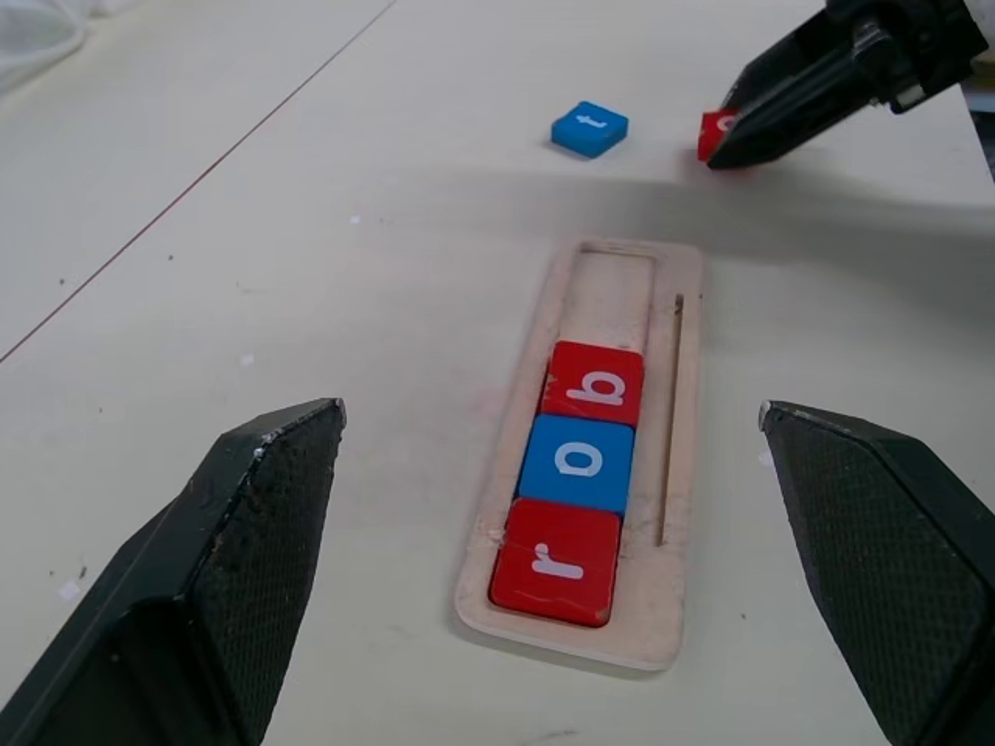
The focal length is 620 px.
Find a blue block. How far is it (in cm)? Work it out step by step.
Pixel: (579, 459)
Endpoints: (528, 452), (629, 470)
Size in pixels = √((629 - 528)² + (470 - 452)²) = 103 px
Real size ≈ 2.9 cm
Depth = focal length × real size / size in pixels = 620 × 2.9 / 103 = 17.5 cm
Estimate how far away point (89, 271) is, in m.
0.249
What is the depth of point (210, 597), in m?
0.060
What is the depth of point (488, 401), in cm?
19.6
